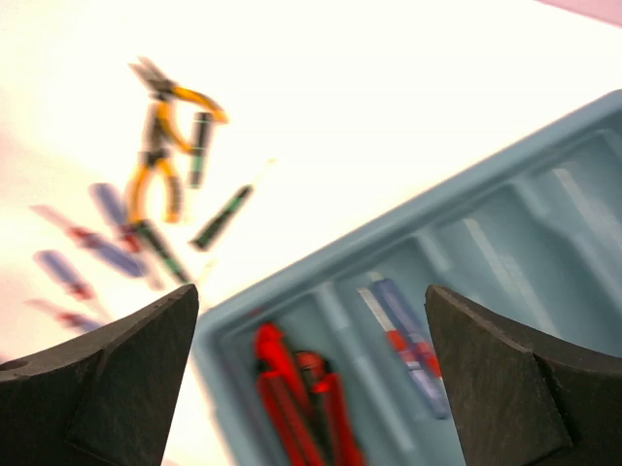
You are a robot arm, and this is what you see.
### remaining fingertip advance to the black-green screwdriver at <204, 240>?
221 mm.

### Checking: how far is the tray at <519, 233> from my camera right now?
410 mm.

### On which side, left or right, of the fingers is the tray at <519, 233>?
Right.

### Should the hand be moved left or right to match up with the black-green screwdriver at <204, 240>?
Left.

